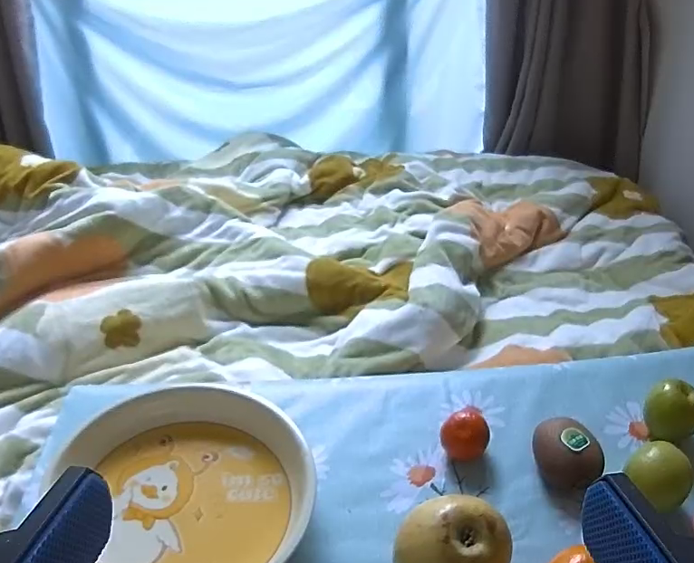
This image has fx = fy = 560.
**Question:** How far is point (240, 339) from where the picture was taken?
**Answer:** It's roughly 800 mm from the lens.

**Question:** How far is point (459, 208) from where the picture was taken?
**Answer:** It's roughly 1044 mm from the lens.

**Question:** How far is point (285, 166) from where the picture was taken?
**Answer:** It's roughly 1279 mm from the lens.

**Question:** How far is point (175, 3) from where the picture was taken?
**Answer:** It's roughly 1388 mm from the lens.

